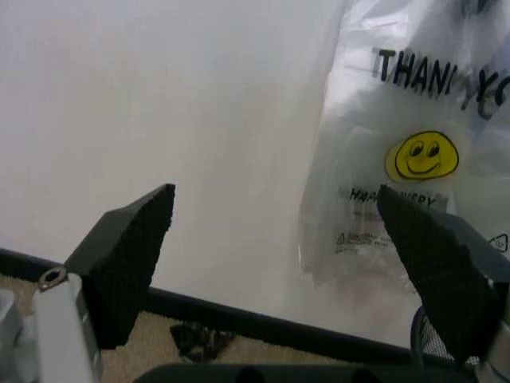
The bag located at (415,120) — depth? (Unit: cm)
35.8cm
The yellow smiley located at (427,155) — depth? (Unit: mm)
385mm
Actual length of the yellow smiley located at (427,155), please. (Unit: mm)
111mm
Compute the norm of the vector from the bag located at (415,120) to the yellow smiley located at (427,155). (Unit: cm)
5.5cm
